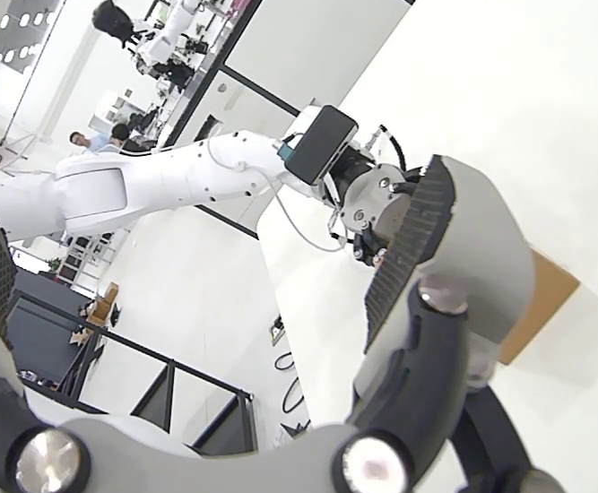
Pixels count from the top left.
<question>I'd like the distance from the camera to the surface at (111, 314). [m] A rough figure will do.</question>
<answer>4.10 meters</answer>
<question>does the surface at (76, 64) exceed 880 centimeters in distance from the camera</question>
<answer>No</answer>
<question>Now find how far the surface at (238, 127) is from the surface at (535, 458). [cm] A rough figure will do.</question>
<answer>91 centimeters</answer>
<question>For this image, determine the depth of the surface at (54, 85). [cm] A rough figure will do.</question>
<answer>484 centimeters</answer>
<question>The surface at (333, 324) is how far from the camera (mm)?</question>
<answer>556 millimeters</answer>
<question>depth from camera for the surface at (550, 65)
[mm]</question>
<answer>446 millimeters</answer>
